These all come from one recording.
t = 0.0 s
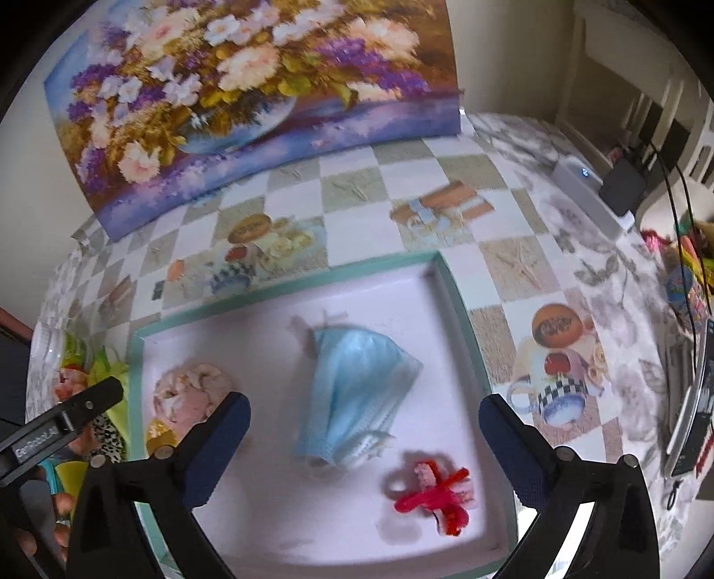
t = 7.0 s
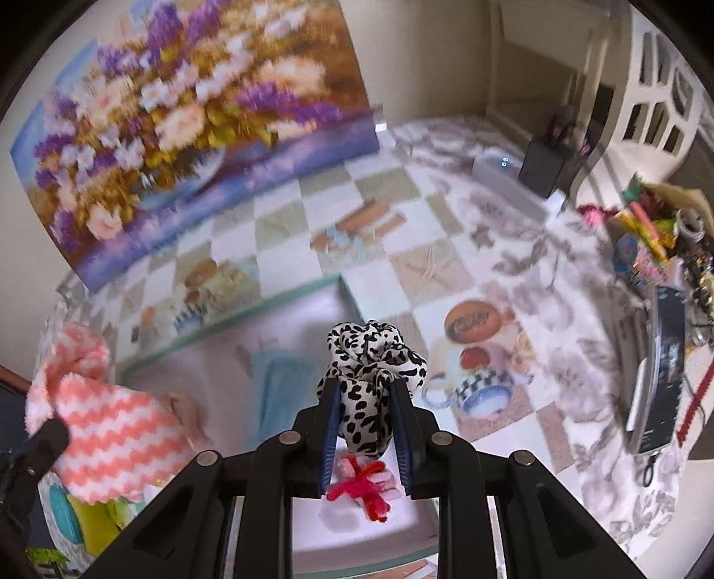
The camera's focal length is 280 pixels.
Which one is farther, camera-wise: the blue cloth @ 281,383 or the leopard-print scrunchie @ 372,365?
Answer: the blue cloth
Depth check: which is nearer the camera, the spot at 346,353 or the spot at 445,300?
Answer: the spot at 346,353
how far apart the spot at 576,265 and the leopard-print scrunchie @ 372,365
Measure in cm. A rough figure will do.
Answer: around 26 cm
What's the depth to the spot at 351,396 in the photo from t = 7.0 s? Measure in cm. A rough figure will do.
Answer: around 12 cm
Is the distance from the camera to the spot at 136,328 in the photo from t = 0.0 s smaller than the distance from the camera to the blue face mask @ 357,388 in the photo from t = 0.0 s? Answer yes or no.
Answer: no
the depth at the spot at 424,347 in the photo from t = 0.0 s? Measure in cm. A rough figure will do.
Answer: around 19 cm
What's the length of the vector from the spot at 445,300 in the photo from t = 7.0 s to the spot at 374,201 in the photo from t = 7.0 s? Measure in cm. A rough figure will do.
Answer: around 14 cm
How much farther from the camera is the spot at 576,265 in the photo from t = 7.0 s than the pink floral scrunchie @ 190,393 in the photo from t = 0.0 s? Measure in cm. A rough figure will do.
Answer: 5 cm
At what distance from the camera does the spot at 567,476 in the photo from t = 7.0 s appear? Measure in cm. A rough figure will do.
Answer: around 15 cm
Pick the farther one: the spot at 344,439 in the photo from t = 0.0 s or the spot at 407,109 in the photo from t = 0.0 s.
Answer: the spot at 407,109 in the photo from t = 0.0 s
